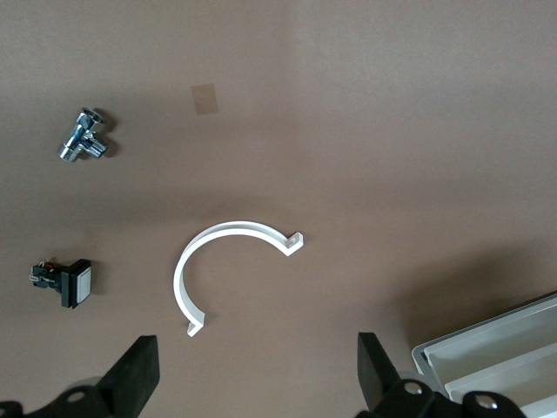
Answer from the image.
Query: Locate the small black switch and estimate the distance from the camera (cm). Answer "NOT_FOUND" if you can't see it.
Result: [66, 280], 39.0 cm
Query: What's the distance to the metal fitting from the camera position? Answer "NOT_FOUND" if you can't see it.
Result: 34.7 cm
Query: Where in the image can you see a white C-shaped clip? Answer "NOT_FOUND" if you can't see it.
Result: [185, 255]
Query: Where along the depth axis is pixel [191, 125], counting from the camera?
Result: 36.4 cm
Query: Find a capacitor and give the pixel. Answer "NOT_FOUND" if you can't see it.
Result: NOT_FOUND
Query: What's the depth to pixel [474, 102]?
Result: 38.2 cm
